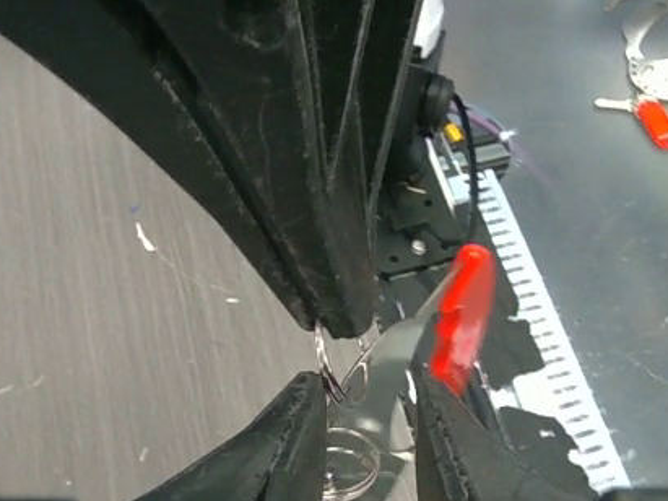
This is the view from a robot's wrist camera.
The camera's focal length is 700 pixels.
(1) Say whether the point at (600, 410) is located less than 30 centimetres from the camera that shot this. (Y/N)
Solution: N
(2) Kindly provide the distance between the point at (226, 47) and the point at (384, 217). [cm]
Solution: 45.3 centimetres
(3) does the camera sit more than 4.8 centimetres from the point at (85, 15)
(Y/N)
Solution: Y
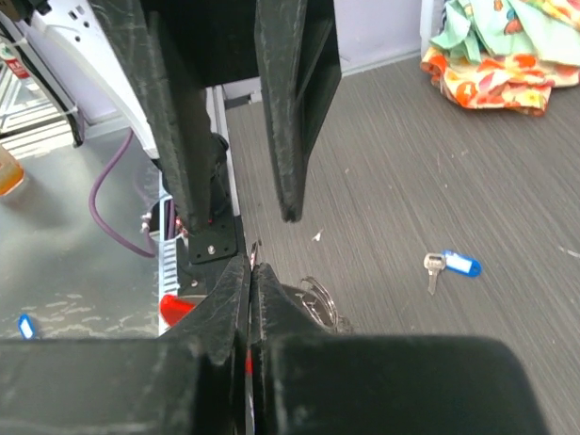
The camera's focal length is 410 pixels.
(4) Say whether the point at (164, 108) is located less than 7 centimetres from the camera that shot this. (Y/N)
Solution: N
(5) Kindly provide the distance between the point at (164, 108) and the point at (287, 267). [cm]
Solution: 42.2 centimetres
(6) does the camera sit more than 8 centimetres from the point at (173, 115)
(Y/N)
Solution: Y
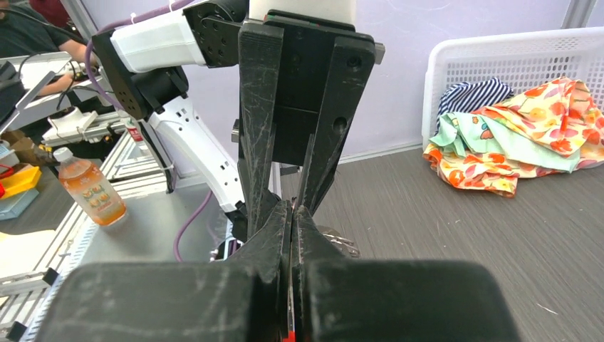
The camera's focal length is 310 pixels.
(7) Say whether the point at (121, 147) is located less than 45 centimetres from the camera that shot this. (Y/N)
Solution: N
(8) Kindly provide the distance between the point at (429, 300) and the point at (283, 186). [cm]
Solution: 72.4 centimetres
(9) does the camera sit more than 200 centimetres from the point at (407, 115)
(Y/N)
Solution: N
